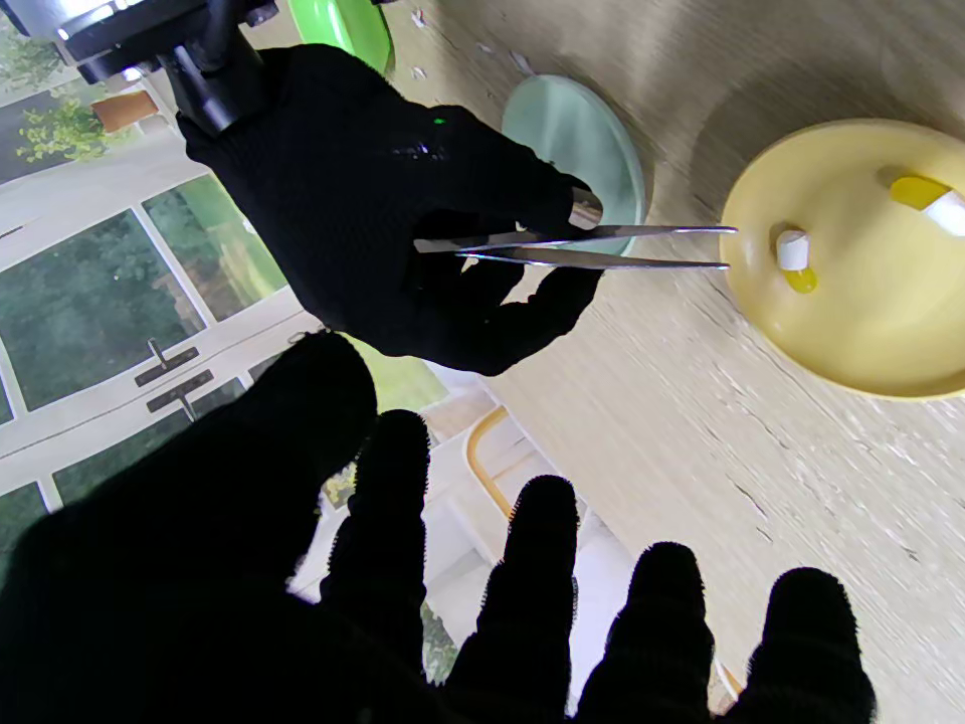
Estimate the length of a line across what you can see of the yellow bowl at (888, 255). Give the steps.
Actual size ≈ 9.0 cm
Opposite edges: (887, 120), (887, 398)
Size in pixels = 398 − 120 = 278 px
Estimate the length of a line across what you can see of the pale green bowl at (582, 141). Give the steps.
Actual size ≈ 8.2 cm
Opposite edges: (519, 86), (647, 203)
Size in pixels = √((647 − 519)² + (203 − 86)²) = 173 px
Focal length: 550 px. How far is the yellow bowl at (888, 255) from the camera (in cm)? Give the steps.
Distance from the camera = focal length × actual size / size in pixels = 550 × 9.0 / 278 = 17.8 cm
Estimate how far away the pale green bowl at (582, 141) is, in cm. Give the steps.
Distance from the camera = focal length × actual size / size in pixels = 550 × 8.2 / 173 = 26.1 cm
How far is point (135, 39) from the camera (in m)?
0.14
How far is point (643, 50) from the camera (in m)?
0.20
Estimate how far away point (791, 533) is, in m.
0.27
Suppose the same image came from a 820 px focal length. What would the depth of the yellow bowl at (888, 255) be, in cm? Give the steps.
Distance from the camera = focal length × actual size / size in pixels = 820 × 9.0 / 278 = 26.5 cm
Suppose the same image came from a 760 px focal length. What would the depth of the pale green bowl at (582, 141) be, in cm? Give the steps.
Distance from the camera = focal length × actual size / size in pixels = 760 × 8.2 / 173 = 36.0 cm
